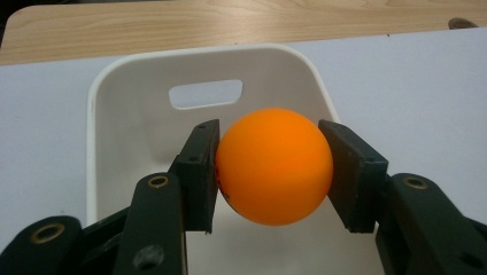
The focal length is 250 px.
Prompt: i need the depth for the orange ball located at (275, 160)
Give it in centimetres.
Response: 8 cm.

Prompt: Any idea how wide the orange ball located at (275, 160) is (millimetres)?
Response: 40 mm.

